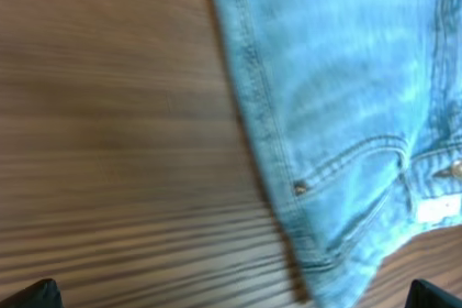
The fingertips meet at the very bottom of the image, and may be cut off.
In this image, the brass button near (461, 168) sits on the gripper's right.
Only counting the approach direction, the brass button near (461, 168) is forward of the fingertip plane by 0.190m.
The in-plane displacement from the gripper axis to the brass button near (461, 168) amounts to 0.183m to the right and 0.052m down.
